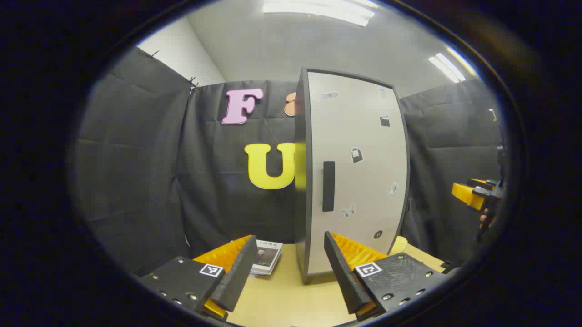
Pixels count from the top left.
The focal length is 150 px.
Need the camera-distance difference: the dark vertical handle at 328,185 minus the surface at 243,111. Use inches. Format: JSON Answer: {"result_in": -24.2}
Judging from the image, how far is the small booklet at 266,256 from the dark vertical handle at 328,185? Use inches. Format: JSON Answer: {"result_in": 21.7}
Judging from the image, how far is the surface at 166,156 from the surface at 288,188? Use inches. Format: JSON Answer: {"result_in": 33.4}
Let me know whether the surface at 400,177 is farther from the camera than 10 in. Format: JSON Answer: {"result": true}
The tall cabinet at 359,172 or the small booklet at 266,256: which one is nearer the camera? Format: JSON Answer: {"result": "tall cabinet"}
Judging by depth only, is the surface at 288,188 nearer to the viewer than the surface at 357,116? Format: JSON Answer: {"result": false}
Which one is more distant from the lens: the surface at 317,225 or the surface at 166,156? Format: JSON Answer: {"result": "surface at 166,156"}
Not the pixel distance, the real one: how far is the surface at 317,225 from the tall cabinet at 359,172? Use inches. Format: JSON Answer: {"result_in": 8.5}
